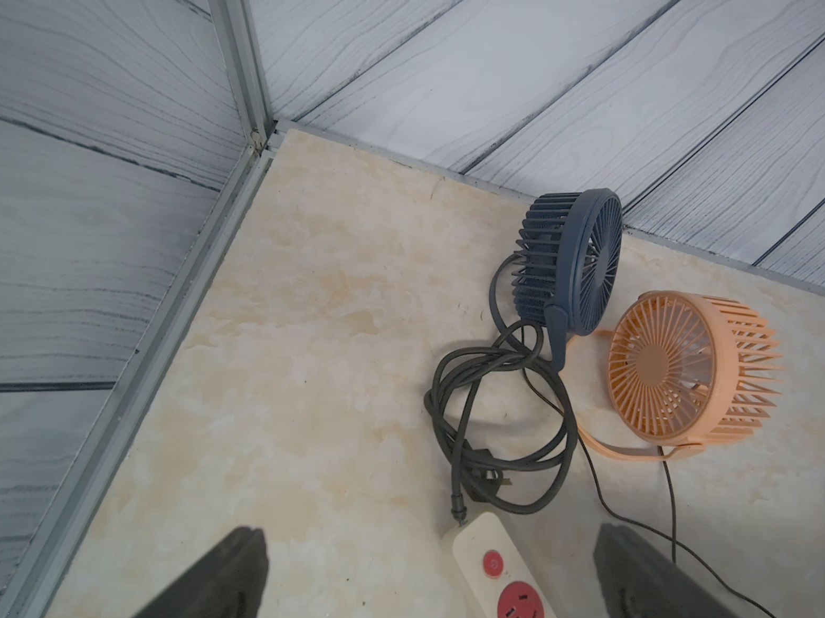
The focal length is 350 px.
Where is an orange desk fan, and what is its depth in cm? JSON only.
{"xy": [691, 352], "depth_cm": 28.2}
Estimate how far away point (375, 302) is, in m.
0.378
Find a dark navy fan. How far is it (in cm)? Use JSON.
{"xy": [571, 233], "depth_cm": 29.4}
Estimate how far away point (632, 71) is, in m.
0.353
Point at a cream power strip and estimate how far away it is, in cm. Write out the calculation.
Position in the image: (490, 574)
Edges: (468, 603), (528, 569)
Size in the image = sqrt((528 - 468)^2 + (603 - 569)^2) = 69 px
Actual size: about 5.3 cm
Distance = focal length * actual size / size in the image = 350 * 5.3 / 69 = 26.9 cm
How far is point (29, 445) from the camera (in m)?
0.267
